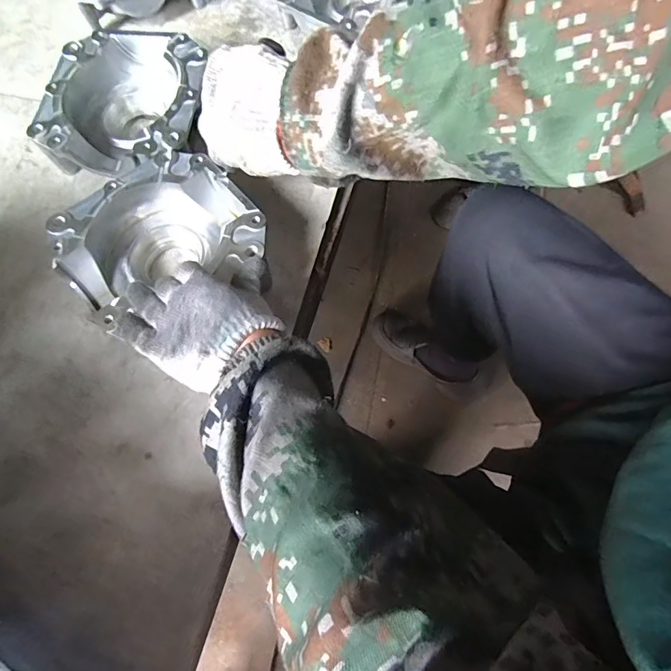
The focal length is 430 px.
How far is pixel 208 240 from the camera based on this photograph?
454mm

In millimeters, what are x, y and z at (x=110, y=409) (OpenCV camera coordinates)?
(-214, 70, 410)

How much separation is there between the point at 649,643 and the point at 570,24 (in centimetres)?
28.0

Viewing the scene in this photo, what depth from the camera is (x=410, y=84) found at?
27.2cm

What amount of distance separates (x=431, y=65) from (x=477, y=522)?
28.5 centimetres

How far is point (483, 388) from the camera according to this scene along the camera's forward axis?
0.829 m

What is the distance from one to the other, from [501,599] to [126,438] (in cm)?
33.0

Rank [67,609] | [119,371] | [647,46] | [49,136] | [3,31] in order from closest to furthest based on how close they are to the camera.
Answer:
[647,46]
[67,609]
[119,371]
[49,136]
[3,31]

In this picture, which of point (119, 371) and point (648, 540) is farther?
point (119, 371)

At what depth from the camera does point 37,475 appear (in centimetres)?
38.7

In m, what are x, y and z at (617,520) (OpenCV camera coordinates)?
(0.136, 0.090, 0.209)

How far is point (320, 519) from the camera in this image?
218 mm

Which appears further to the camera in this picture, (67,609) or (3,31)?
(3,31)

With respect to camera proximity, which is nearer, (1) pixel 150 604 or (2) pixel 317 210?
(1) pixel 150 604

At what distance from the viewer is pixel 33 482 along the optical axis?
1.261 feet

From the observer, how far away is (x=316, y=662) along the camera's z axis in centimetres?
17.5

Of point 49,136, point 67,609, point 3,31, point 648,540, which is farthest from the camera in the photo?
point 3,31

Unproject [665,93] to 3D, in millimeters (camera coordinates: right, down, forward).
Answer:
(157, -115, 206)

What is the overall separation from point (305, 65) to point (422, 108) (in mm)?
85

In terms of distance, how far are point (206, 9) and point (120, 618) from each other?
2.466ft

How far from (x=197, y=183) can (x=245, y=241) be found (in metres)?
0.095

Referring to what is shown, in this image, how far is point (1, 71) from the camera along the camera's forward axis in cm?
59.5

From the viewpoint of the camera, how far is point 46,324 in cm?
44.3
